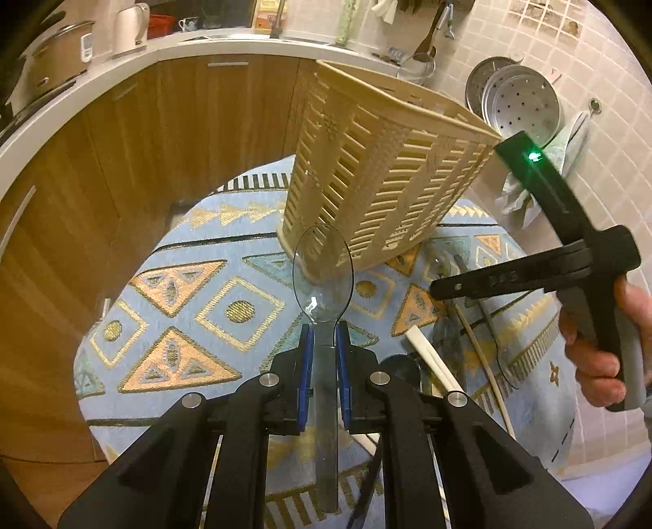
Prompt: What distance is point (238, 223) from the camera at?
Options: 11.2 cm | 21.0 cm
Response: 21.0 cm

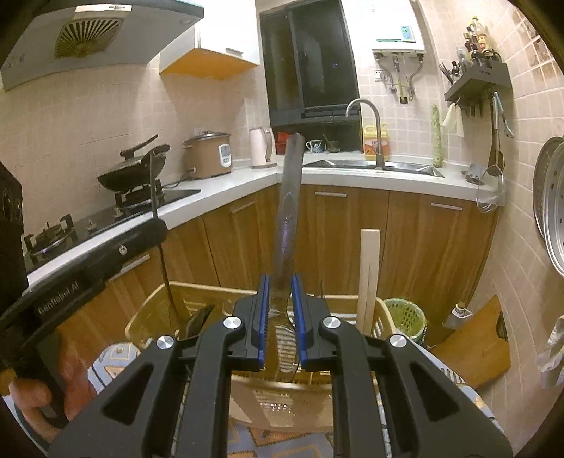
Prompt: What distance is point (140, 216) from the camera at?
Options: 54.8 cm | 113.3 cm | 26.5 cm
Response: 54.8 cm

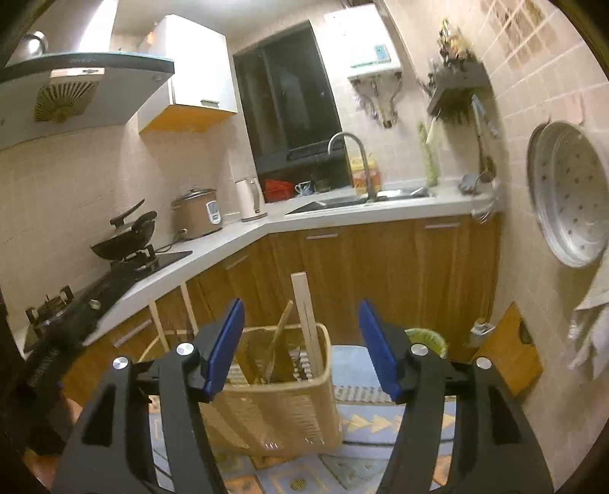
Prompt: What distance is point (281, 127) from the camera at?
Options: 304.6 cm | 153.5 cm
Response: 153.5 cm

